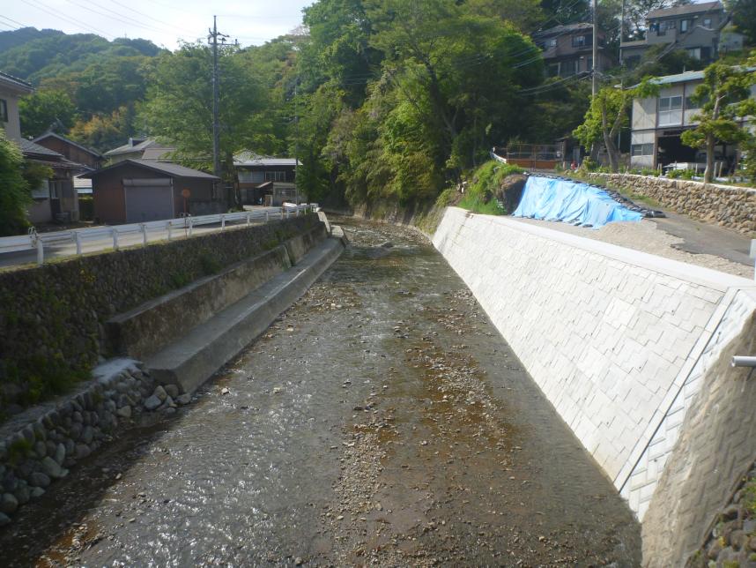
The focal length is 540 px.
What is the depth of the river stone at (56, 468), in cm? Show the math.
Edge pixels: (42, 459), (63, 477)
Real size ≈ 35.6 cm
Size in the image = sqrt((63 - 42)^2 + (477 - 459)^2) = 28 px
Depth = focal length * real size / size in the image = 540 * 35.6 / 28 = 686.6 cm
